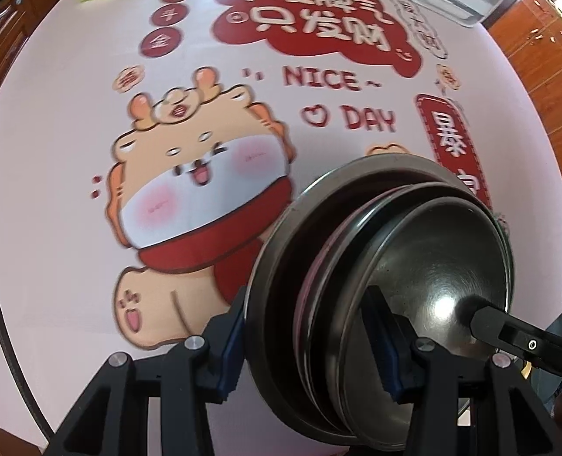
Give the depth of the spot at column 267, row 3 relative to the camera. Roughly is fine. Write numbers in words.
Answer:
Twelve inches.
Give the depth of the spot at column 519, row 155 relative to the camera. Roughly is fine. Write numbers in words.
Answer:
Thirteen inches.
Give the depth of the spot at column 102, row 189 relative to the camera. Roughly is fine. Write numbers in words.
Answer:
Eight inches.
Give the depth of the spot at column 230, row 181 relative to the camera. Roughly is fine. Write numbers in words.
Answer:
Nine inches.
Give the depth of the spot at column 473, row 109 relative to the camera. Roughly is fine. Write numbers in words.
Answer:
Thirteen inches.
